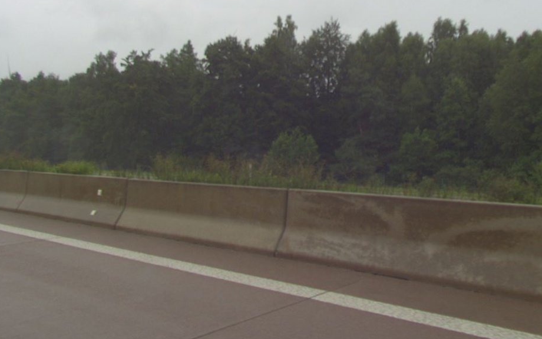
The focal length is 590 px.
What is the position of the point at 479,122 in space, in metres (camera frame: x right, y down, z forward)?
(22.99, -5.02, 63.77)

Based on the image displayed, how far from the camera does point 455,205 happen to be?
5890 mm

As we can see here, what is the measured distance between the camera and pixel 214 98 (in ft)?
250

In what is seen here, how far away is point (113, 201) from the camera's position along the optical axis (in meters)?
9.91

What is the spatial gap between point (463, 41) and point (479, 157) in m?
16.9

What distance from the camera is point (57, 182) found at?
11.3 meters

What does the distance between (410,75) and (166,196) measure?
68454 mm

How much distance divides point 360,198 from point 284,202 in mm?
1151

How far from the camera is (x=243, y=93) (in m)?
76.1

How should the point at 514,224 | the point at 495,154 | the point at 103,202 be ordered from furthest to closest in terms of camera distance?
the point at 495,154 > the point at 103,202 > the point at 514,224

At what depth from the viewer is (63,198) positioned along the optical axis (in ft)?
36.3

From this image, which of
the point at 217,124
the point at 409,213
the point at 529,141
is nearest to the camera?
the point at 409,213

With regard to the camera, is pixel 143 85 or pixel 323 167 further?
pixel 143 85

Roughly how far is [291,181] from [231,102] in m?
68.0

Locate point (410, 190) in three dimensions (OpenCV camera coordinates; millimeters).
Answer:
(1548, 215, 6453)

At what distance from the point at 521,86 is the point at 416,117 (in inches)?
569

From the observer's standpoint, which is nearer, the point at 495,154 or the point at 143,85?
the point at 495,154

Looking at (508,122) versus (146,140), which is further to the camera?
(146,140)

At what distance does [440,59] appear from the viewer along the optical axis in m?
74.0

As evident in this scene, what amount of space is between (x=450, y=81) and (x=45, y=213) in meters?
65.3

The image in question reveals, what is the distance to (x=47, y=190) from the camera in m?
11.5

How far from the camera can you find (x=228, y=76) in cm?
7377

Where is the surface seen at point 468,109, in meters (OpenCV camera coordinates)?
(22.18, -6.55, 64.95)
